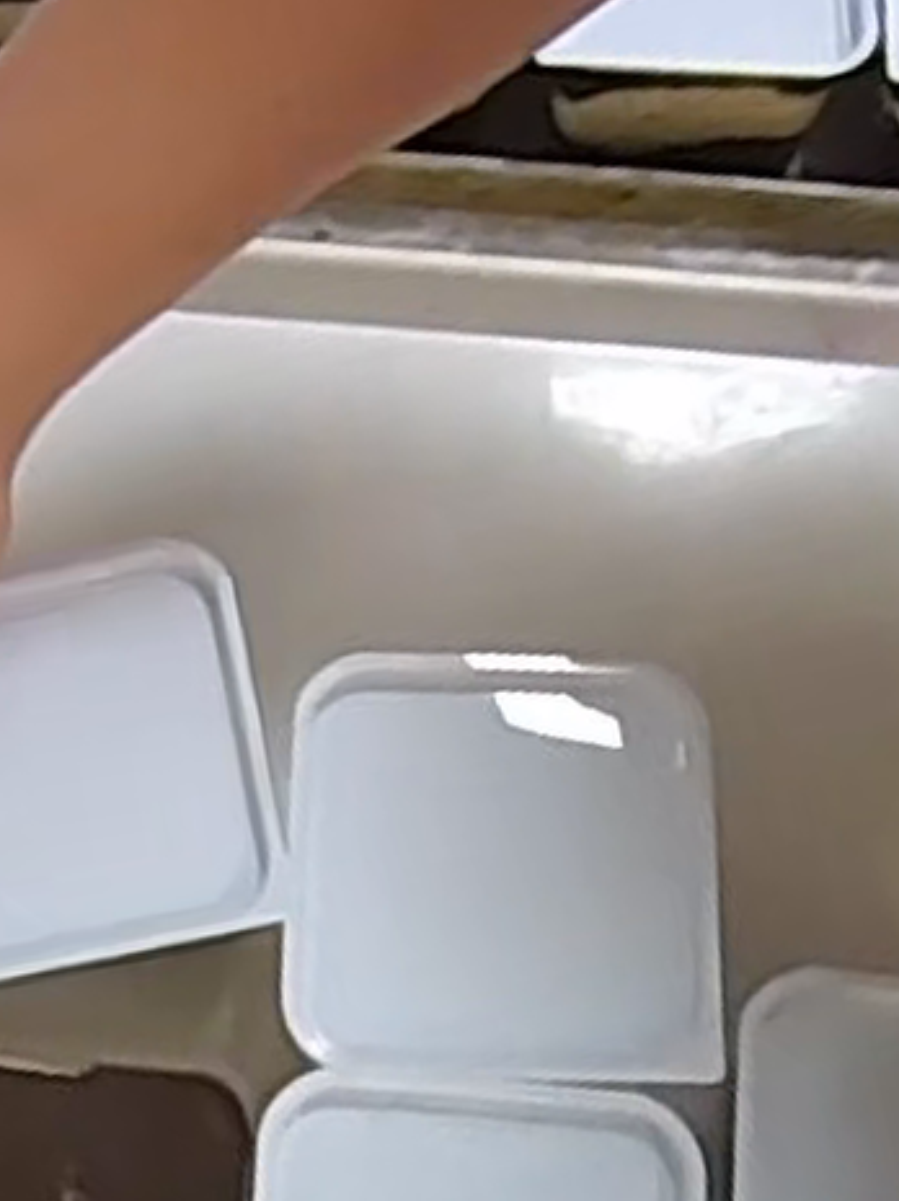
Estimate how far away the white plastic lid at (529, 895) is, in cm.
44.7
